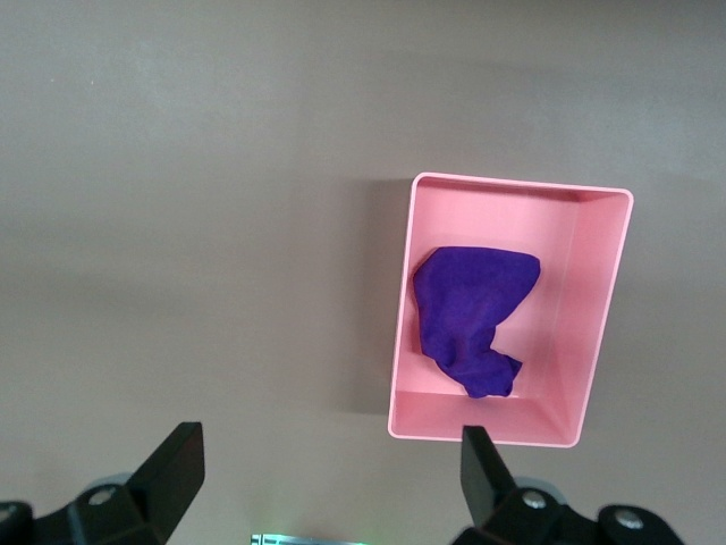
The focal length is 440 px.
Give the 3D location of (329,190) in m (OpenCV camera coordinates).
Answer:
(-0.046, -0.107, 0.560)

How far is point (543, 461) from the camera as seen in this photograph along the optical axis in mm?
664

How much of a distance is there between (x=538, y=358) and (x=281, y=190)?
0.421 metres

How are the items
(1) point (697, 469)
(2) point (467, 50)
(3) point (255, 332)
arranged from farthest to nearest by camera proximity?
(1) point (697, 469) → (3) point (255, 332) → (2) point (467, 50)

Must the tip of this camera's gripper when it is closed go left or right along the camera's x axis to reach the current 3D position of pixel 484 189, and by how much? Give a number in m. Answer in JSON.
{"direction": "right", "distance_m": 0.162}

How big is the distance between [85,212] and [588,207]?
64.2 cm

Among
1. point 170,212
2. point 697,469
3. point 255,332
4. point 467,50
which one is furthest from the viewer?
point 697,469

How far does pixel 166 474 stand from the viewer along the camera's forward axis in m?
0.122

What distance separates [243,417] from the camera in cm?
64.2

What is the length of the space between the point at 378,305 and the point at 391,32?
340mm

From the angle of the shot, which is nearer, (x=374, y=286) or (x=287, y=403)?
(x=374, y=286)

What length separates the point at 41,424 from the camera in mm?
642

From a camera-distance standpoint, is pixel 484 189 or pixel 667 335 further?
pixel 667 335

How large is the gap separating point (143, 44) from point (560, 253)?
0.581 m

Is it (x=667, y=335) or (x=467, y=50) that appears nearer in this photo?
(x=467, y=50)

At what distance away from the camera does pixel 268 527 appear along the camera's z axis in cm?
69.2

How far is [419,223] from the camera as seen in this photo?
1.868 feet

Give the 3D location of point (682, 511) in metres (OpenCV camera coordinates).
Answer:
(0.499, 0.374, 0.687)

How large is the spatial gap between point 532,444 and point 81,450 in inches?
25.51

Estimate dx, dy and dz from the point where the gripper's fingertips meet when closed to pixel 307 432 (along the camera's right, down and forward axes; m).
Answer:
(-0.075, 0.174, 0.485)

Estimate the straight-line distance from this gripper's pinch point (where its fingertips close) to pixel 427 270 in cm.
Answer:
41.9

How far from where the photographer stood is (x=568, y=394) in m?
0.560

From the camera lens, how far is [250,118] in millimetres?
537

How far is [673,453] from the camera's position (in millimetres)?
660

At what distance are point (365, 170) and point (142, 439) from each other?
1.684 feet

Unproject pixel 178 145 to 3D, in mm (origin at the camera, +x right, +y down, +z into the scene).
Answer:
(-234, -160, 545)

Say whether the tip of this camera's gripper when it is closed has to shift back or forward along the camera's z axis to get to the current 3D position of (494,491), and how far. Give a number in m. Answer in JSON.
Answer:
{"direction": "back", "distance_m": 0.051}
